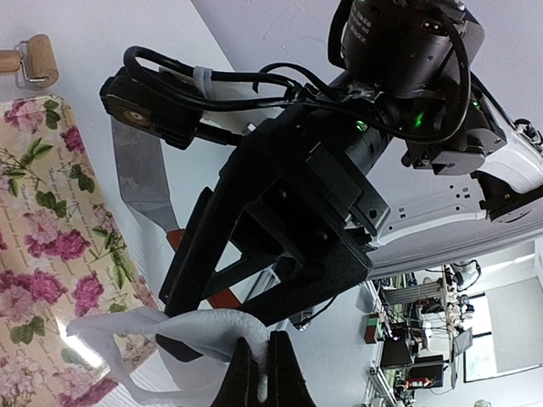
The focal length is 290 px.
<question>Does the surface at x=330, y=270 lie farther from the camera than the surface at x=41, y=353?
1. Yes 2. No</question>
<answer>2</answer>
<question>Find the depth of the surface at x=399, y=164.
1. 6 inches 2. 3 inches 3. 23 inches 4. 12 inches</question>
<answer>3</answer>
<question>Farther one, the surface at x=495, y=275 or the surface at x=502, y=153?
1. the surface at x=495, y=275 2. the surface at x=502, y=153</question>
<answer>1</answer>
